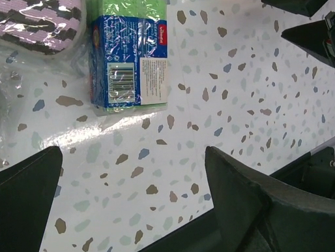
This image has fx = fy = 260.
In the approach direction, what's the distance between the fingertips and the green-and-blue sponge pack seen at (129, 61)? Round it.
13 cm
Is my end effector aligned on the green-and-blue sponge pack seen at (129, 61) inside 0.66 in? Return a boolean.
false
